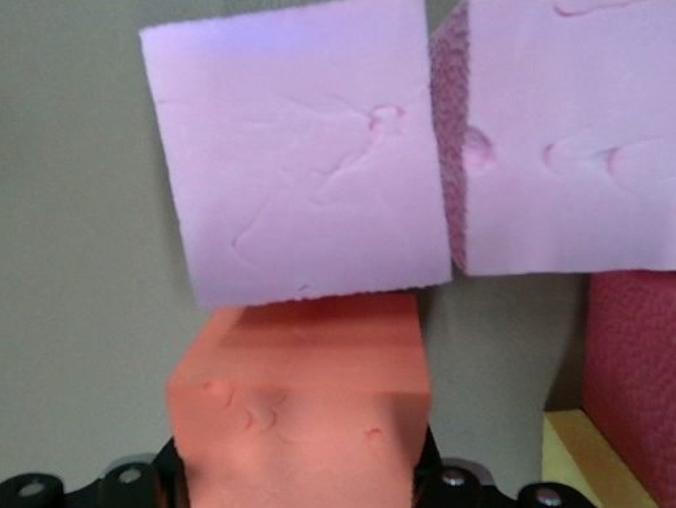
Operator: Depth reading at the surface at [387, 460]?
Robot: 4.8 inches
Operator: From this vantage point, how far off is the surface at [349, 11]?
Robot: 4.0 inches
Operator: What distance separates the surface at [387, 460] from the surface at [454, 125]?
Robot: 3.1 inches
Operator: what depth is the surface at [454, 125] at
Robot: 4.5 inches
